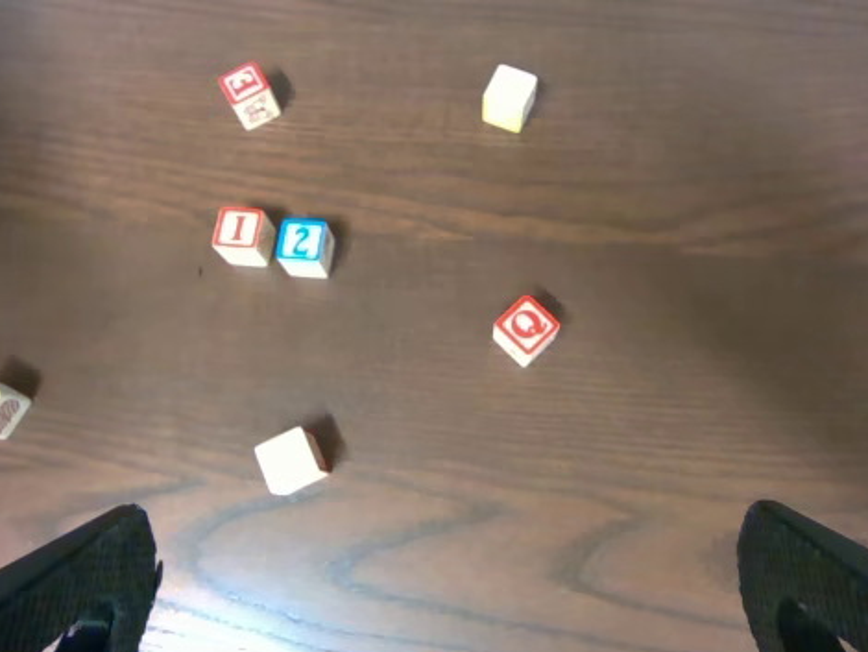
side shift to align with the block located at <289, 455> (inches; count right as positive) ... -3.6
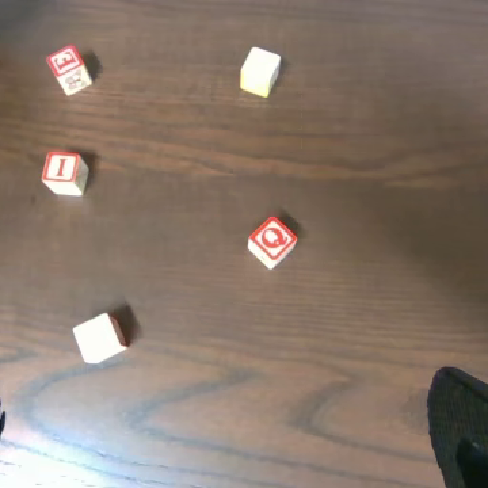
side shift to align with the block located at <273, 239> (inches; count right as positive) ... +2.1
